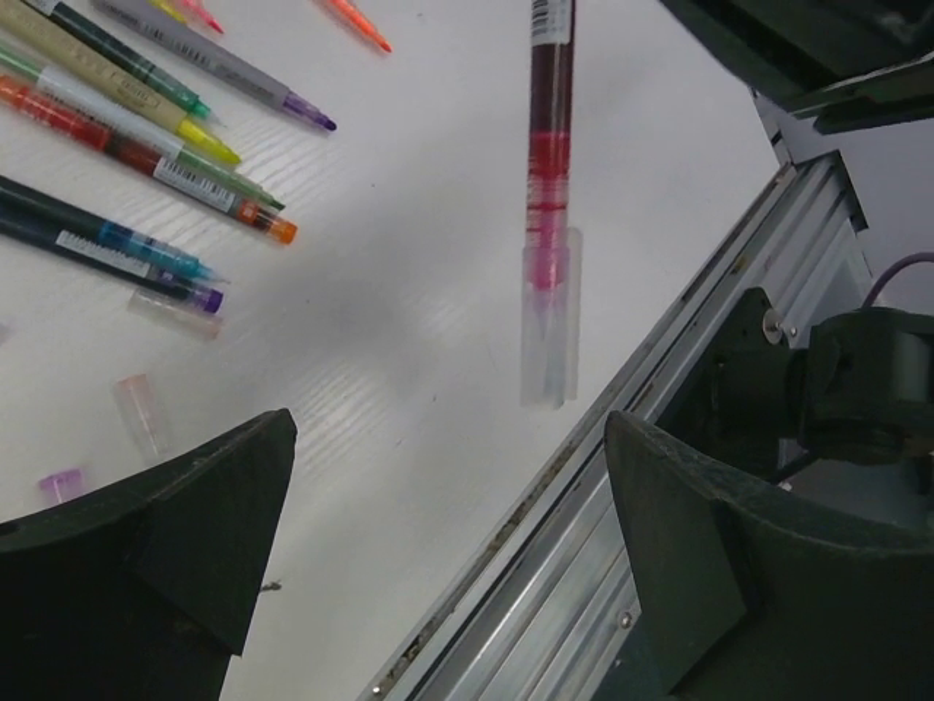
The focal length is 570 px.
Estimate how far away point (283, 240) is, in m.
0.249
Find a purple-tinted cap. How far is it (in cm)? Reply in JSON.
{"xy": [296, 105], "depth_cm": 25.2}
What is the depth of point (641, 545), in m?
0.120
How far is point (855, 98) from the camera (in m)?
0.119
